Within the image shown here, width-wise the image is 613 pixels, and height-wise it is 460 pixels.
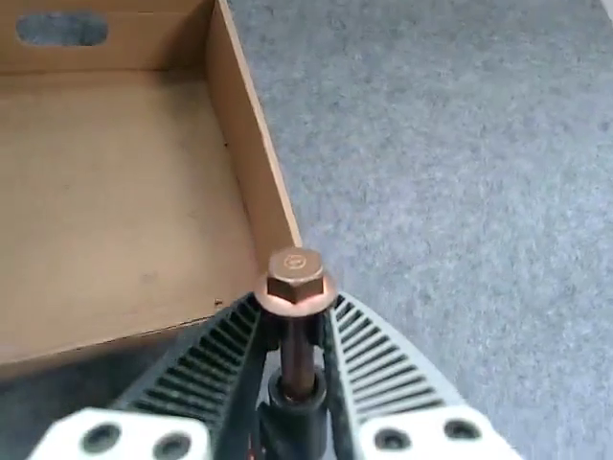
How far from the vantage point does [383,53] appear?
1.217 feet

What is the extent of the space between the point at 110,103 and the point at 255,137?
10.4 centimetres

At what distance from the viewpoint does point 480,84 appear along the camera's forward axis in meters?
0.393

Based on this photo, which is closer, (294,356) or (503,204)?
(294,356)

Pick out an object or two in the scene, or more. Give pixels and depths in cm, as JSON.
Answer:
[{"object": "copper bolt", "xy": [298, 278], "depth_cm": 11.2}, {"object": "black sleeve", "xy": [292, 401], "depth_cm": 13.0}, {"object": "box floor", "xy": [106, 192], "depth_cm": 25.7}]

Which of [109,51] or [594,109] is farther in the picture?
[594,109]

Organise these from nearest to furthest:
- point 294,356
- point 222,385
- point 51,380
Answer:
1. point 222,385
2. point 294,356
3. point 51,380

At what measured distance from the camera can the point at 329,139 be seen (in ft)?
1.041

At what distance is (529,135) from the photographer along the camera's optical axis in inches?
15.25

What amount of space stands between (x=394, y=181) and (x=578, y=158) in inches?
7.94

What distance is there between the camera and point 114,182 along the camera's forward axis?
0.852 feet

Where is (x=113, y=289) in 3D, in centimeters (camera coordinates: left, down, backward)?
(10.7, 3.3, -24.0)

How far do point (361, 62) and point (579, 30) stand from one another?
0.301 m

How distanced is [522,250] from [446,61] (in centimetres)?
18.0

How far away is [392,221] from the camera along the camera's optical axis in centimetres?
30.8

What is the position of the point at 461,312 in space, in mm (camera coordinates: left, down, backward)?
(-107, 57, -300)

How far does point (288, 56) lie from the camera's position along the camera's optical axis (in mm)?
342

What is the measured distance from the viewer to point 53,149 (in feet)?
0.845
